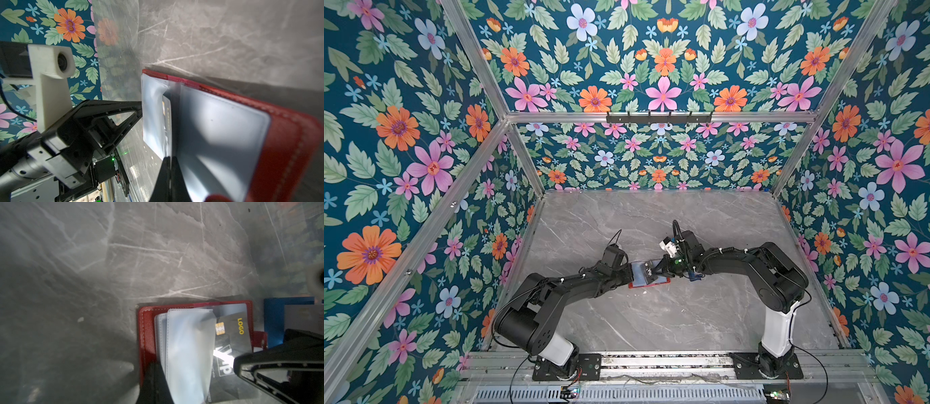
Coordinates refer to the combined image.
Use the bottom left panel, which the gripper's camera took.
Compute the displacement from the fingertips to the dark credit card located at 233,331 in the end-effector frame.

Move the gripper 87mm to the right, 5mm up and 37mm forward.

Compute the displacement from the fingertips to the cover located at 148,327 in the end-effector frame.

Move the gripper 5mm to the left, 30mm up and 13mm forward.

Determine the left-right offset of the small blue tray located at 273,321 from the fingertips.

I'd say 202mm to the right.

